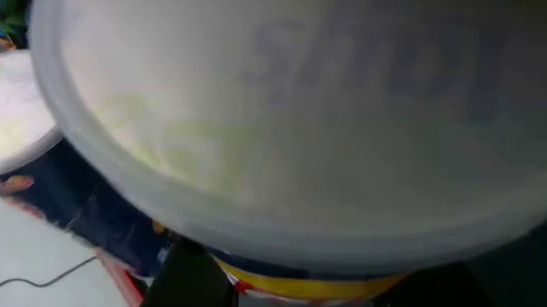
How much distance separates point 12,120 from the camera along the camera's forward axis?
0.141 metres

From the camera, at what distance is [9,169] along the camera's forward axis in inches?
5.31

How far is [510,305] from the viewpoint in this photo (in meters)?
0.285

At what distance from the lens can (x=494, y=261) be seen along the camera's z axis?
30.3 centimetres

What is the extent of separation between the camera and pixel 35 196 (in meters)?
0.150

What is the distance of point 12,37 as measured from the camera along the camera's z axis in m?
0.434

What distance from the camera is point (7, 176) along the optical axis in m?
0.137

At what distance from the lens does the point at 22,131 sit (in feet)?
0.455

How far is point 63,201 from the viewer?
0.527 feet
